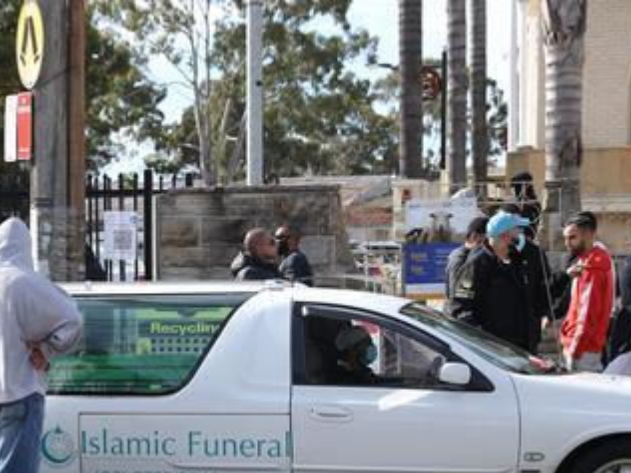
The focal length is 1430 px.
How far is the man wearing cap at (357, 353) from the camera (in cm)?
799.6
